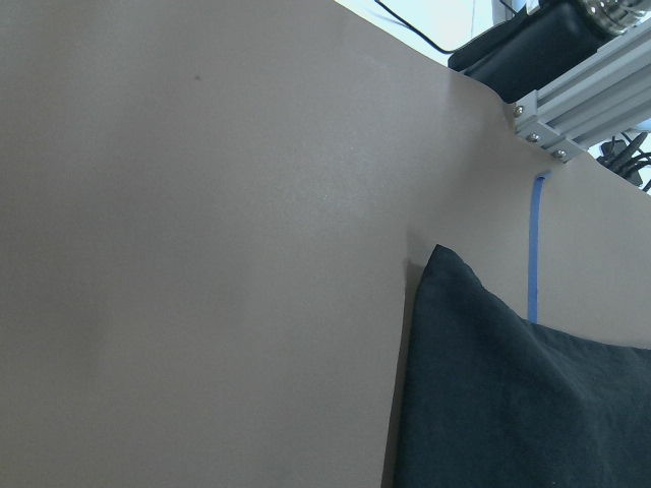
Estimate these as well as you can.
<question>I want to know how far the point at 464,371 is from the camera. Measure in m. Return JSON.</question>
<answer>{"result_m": 0.309}</answer>
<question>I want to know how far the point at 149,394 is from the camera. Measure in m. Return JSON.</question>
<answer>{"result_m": 0.220}</answer>
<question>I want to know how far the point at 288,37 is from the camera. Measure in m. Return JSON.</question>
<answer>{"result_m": 0.319}</answer>
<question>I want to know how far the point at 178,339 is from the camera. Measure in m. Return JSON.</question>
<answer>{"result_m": 0.233}</answer>
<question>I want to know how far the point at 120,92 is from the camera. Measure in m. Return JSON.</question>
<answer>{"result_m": 0.254}</answer>
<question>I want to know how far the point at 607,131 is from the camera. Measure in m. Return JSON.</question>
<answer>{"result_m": 0.378}</answer>
